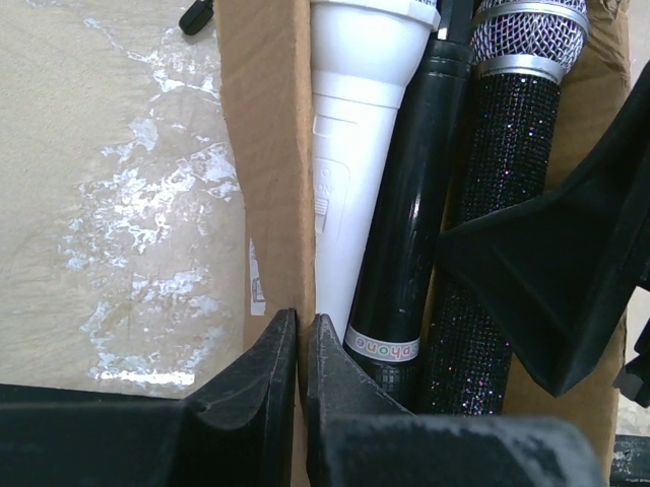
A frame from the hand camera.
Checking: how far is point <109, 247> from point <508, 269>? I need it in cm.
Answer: Approximately 22.9 cm
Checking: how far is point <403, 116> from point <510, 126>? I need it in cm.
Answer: Approximately 4.6 cm
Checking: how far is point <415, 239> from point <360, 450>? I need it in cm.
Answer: Approximately 16.7 cm
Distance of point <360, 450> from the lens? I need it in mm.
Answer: Approximately 31 mm
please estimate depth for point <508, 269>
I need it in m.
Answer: Approximately 0.160 m
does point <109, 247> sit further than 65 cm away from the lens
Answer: Nope
